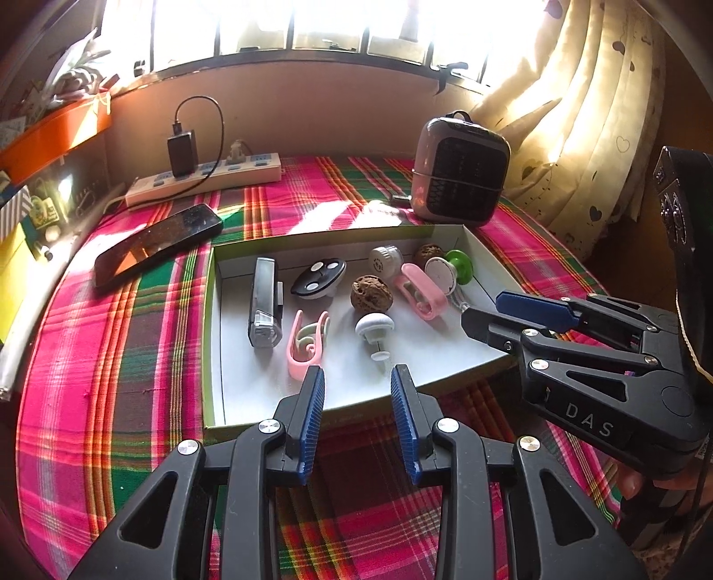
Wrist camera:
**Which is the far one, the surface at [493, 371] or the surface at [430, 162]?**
the surface at [430, 162]

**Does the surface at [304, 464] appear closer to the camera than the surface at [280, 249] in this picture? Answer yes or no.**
yes

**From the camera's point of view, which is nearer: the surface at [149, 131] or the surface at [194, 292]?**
the surface at [194, 292]

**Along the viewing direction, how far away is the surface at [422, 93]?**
42.7 centimeters

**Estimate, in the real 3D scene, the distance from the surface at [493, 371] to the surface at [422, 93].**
54.1 centimeters

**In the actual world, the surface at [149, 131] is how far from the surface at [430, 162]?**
51.9 centimeters

